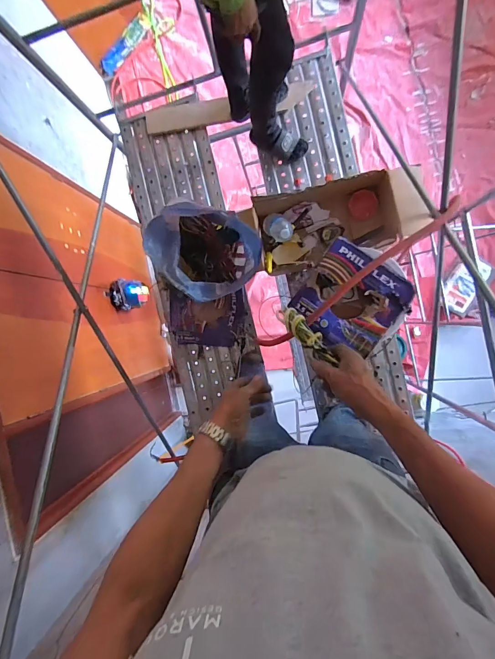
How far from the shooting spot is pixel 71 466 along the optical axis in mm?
2202

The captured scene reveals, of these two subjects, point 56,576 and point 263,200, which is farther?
point 56,576

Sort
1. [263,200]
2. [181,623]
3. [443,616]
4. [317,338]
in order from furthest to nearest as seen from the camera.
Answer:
[263,200], [317,338], [181,623], [443,616]

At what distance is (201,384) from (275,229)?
0.742m

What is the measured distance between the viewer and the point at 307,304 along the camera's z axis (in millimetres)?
973

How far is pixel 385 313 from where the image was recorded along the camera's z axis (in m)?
0.952

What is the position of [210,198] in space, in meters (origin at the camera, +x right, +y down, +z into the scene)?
(-0.168, -0.602, 1.536)

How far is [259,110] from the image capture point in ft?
3.968

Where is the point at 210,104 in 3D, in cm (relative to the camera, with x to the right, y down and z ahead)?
(-16.1, -97.6, 145.4)

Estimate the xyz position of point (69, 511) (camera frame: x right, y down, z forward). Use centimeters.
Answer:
(-106.2, 109.0, 200.9)

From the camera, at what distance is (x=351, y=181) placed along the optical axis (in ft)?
4.153

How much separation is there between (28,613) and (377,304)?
2.197 meters

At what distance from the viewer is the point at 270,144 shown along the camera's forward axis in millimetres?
1399

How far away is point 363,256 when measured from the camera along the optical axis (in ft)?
3.116

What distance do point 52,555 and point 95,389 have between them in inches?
39.84

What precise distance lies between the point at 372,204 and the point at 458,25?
2.153ft

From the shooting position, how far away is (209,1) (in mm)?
687

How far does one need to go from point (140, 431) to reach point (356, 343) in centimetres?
213.8

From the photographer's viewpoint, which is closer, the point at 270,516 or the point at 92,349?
the point at 270,516

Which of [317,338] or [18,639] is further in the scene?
[18,639]

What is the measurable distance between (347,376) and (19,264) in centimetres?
212.4

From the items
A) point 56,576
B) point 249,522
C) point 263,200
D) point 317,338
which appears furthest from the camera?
point 56,576

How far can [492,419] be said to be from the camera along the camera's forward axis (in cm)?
201.4
